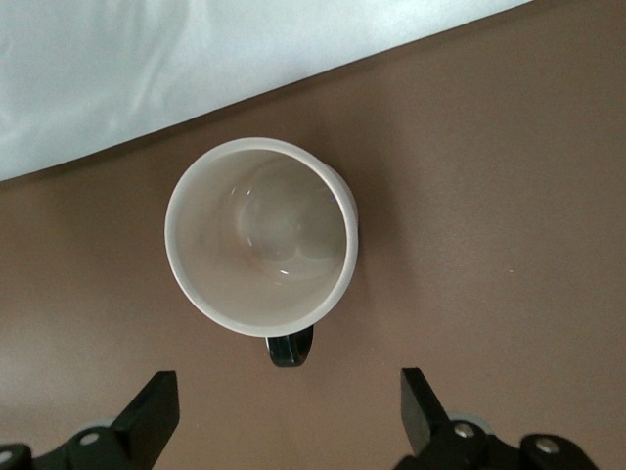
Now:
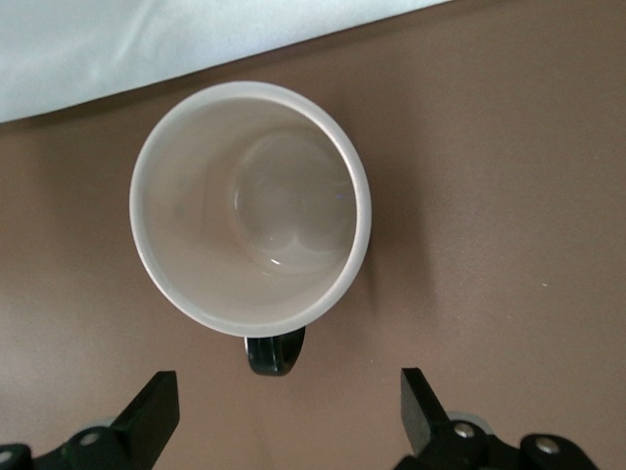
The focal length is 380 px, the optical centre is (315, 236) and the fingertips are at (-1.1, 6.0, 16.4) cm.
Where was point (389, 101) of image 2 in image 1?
[366, 127]
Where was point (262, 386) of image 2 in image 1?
[281, 378]
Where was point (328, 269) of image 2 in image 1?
[328, 274]
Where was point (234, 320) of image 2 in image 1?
[256, 324]
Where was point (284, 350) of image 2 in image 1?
[298, 344]
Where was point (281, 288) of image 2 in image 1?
[291, 294]
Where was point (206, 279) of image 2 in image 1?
[229, 293]
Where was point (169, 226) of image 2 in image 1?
[195, 252]
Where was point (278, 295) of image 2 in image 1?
[289, 300]
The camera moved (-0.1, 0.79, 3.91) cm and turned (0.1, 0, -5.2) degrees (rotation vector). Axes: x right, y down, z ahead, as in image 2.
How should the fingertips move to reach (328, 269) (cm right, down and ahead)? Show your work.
In image 1: (328, 274)
Lens distortion: small
Corrected for the turn = (328, 274) rotated by (-0.1, 0, 5.2) degrees = (324, 276)
Shift in y = 276 − 269 = 7 px, too small to triangulate
Depth by eye ≈ 21.9 cm
Right of the camera = (x − centre x) × depth / focal length = (328 − 315) × 21.9 / 380 = 0.7 cm
Down from the camera = (y − centre y) × depth / focal length = (269 − 236) × 21.9 / 380 = 1.9 cm
Offset = (right, down, depth) − fingertips = (0.7, 1.9, 21.9) − (-1.1, 6.0, 16.4) = (1.8, -4.1, 5.5) cm
Between the fingers? no
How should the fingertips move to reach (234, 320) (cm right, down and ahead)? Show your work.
In image 1: (256, 324)
Lens distortion: small
Corrected for the turn = (256, 324) rotated by (-0.1, 0, 5.2) degrees = (248, 319)
Shift in x = 248 − 234 = 14 px
Pixels from centre = 248 − 315 = -67 px
Depth = (focal length × move right − pixels from centre × move ahead) / shift = (380 × (-0.1) − (-67) × 3.91) / 14 = (-38 − (-261.97)) / 14 = 223.97 / 14 = 16.0 cm
Right of the camera = (x − centre x) × depth / focal length = (234 − 315) × 16.0 / 380 = -3.4 cm
Down from the camera = (y − centre y) × depth / focal length = (320 − 236) × 16.0 / 380 = 3.5 cm
Offset = (right, down, depth) − fingertips = (-3.4, 3.5, 16.0) − (-1.1, 6.0, 16.4) = (-2.3, -2.5, -0.4) cm
Between the fingers? no
